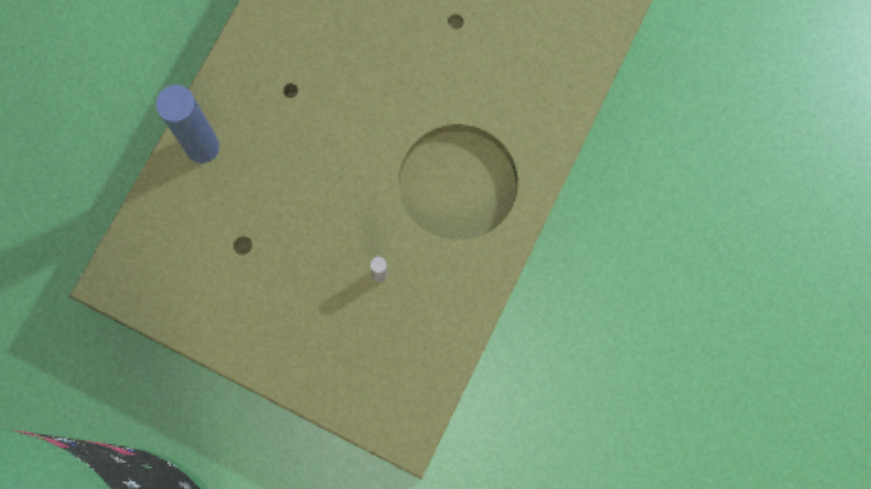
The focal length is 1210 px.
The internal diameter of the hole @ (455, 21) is 0.5cm.
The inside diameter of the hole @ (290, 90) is 0.4cm.
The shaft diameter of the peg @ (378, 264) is 0.4cm.
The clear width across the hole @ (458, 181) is 3.3cm.
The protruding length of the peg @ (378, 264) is 1.5cm.
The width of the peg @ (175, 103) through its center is 0.9cm.
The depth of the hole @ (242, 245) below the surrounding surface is 0.5cm.
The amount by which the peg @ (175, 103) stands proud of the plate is 3.9cm.
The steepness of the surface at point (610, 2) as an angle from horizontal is 0°.
